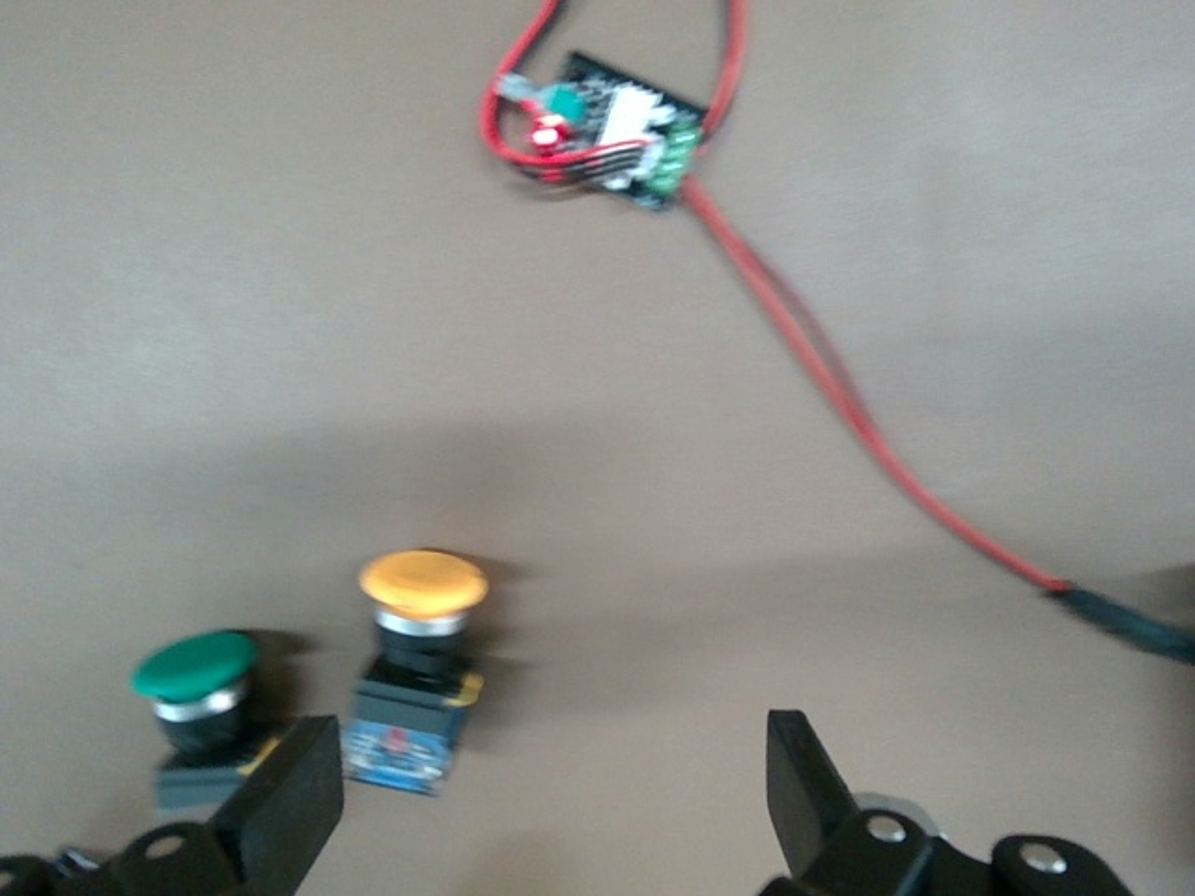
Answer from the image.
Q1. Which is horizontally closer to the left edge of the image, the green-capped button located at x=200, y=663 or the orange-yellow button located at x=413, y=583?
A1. the green-capped button

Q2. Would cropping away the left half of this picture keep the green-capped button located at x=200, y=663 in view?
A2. no

